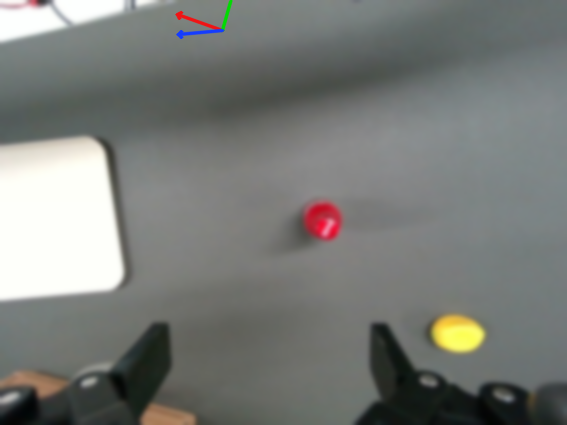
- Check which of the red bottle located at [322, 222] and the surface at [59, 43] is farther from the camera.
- Comparing how far the red bottle located at [322, 222] and the surface at [59, 43] are from the camera, the farther is the surface at [59, 43].
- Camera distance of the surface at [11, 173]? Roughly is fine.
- Measured from the camera, the surface at [11, 173] is 58 cm away.
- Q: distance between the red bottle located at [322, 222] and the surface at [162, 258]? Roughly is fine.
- The direct distance between the red bottle located at [322, 222] and the surface at [162, 258] works out to 31 cm.
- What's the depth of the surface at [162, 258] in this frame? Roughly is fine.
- The camera's distance to the surface at [162, 258] comes out to 60 cm.
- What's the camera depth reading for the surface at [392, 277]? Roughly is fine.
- The camera sees the surface at [392, 277] at a depth of 60 cm.
